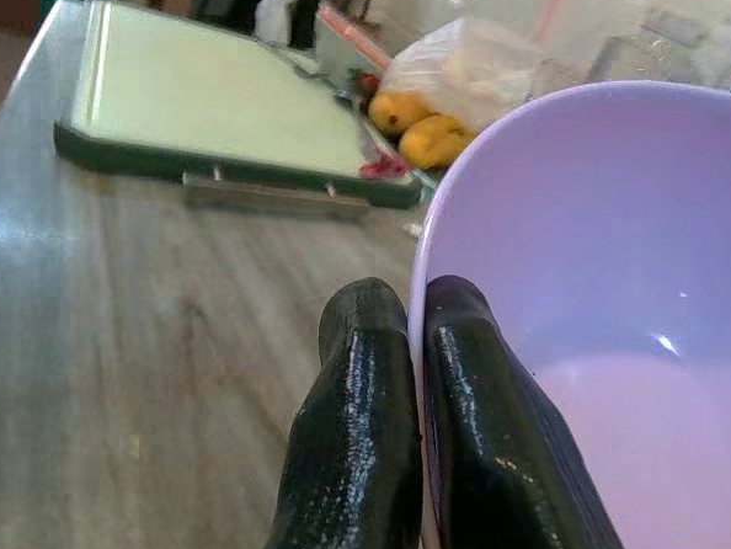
What is the depth value of the spot at pixel (7, 409), in cm? Number only.
=> 18.7
What's the straight distance from the spot at pixel (188, 92) over to the spot at pixel (710, 329), in cm? Number only.
=> 42.1
Which of these is closer to the viewer: the spot at pixel (188, 92) or the spot at pixel (693, 424)?
=> spot at pixel (693, 424)
